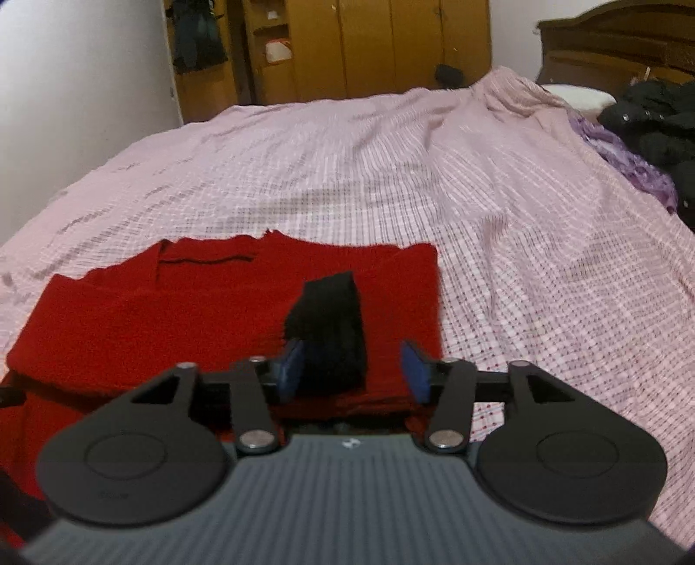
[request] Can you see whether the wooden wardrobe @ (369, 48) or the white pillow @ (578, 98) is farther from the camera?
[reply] Looking at the wooden wardrobe @ (369, 48) and the white pillow @ (578, 98), the one further back is the wooden wardrobe.
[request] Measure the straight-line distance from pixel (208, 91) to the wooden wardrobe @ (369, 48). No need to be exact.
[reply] Pixel (208, 91) and the wooden wardrobe @ (369, 48) sit about 1.62 meters from each other.
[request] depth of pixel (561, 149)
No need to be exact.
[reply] The depth at pixel (561, 149) is 0.45 meters.
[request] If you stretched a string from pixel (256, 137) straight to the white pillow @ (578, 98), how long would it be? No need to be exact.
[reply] Measured in 3D, the distance from pixel (256, 137) to the white pillow @ (578, 98) is 0.98 meters.
